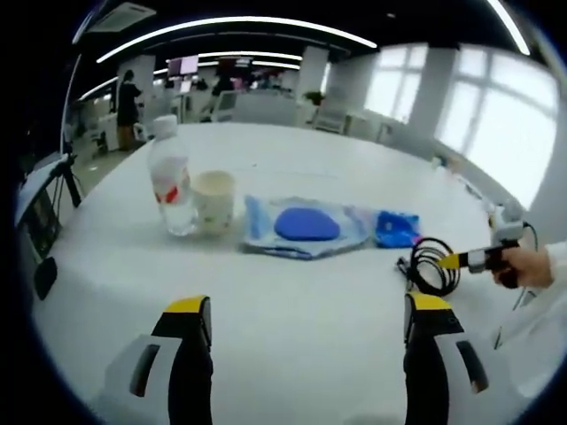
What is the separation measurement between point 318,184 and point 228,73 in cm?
325.5

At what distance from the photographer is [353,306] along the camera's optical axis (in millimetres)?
220

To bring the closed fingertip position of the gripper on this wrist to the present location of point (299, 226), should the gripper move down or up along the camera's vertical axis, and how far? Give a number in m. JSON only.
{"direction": "up", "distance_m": 0.037}

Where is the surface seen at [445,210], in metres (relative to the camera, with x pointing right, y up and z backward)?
(0.510, 0.028, -0.529)

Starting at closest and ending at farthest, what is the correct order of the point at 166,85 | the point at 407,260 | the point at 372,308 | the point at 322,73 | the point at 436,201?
the point at 372,308 → the point at 407,260 → the point at 436,201 → the point at 166,85 → the point at 322,73

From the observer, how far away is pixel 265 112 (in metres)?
1.168

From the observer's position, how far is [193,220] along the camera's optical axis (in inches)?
10.14

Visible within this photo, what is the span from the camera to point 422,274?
0.282m

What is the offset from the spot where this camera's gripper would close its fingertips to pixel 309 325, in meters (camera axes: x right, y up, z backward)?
(0.011, -0.073, -0.068)

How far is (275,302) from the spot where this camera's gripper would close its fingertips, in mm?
103

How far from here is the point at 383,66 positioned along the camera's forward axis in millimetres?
2776

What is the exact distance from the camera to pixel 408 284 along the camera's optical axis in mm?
259

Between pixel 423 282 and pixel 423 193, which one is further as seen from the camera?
pixel 423 193

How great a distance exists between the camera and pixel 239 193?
372mm

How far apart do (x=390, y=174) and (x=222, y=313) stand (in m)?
0.691

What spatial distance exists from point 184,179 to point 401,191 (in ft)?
1.923

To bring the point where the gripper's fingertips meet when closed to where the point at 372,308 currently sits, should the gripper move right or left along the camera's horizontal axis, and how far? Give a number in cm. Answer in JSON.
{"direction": "right", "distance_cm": 9.7}

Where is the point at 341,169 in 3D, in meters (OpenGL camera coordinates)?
(0.125, 0.154, -0.574)

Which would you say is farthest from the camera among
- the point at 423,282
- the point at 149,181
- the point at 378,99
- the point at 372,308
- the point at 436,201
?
the point at 378,99

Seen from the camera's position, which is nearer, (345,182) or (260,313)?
(260,313)

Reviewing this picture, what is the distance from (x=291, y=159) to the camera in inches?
22.21

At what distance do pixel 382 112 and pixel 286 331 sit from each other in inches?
155.43

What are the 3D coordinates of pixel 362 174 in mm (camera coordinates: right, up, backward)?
(197, 140, -578)

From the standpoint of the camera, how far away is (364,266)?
0.278m

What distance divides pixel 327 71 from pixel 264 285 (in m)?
6.161

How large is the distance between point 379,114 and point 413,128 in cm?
103.9

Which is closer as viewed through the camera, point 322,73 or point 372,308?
point 372,308
